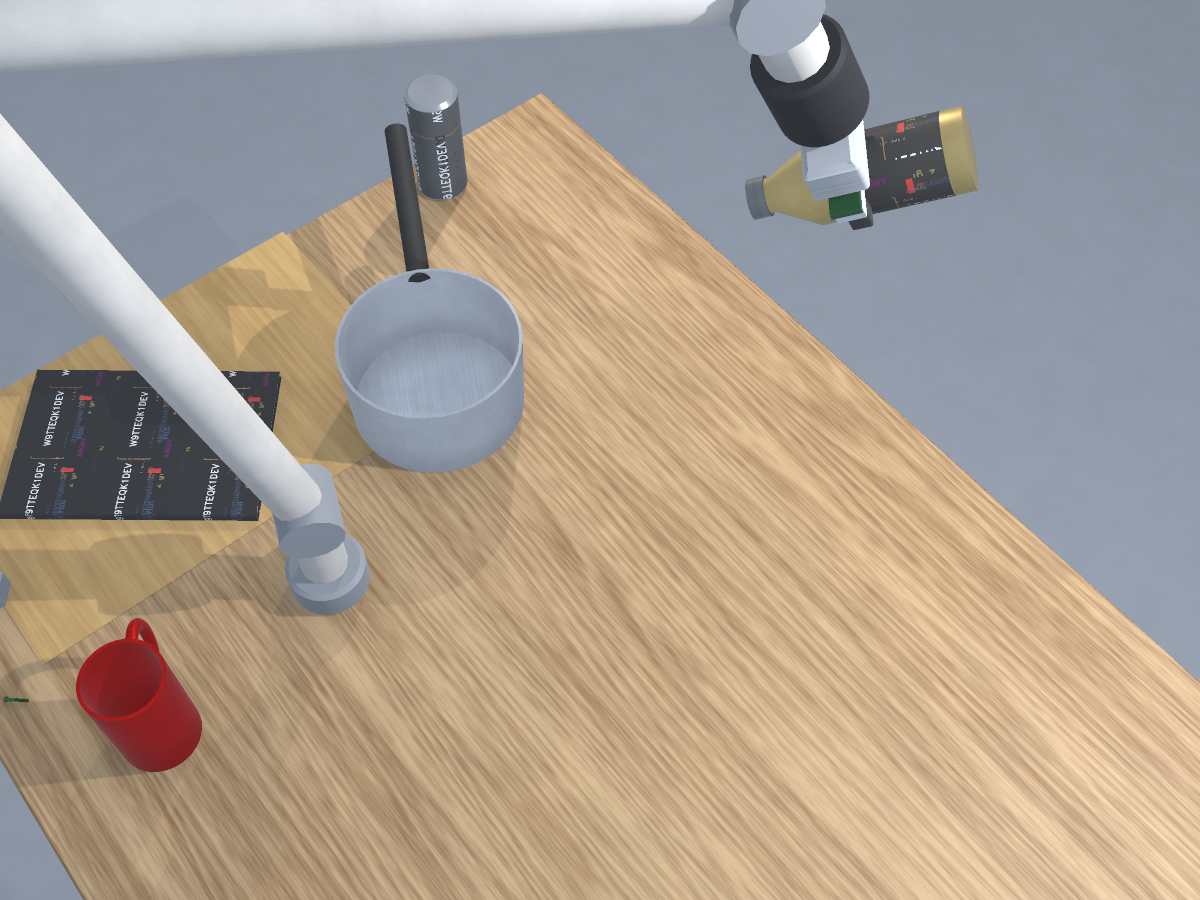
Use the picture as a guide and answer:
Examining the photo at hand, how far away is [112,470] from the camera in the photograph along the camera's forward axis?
1260 millimetres

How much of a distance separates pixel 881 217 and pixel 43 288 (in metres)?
1.457

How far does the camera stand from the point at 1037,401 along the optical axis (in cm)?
220.1

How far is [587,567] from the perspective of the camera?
1219 mm

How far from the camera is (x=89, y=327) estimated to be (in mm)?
2274

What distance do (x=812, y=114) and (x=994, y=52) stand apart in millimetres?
1995

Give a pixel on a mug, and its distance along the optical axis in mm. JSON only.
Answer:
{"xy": [130, 688], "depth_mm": 1116}

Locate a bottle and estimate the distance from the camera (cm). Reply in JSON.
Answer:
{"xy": [893, 169], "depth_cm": 92.7}

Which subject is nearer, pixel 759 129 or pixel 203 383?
pixel 203 383

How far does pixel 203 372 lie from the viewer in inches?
35.75

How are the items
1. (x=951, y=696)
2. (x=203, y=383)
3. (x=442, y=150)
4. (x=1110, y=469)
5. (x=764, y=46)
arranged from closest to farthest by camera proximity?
(x=764, y=46) < (x=203, y=383) < (x=951, y=696) < (x=442, y=150) < (x=1110, y=469)

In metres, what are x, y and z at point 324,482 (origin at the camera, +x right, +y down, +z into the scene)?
(-0.223, 0.026, 1.101)

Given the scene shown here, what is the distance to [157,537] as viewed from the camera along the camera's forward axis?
4.044 ft

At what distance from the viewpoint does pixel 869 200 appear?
943mm

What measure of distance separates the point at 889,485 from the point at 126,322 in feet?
2.348

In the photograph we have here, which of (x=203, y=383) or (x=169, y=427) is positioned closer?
(x=203, y=383)

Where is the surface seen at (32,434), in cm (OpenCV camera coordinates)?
(-53.4, -1.5, 128.0)

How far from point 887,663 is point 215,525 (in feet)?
2.010

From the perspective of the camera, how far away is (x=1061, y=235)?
2391 millimetres
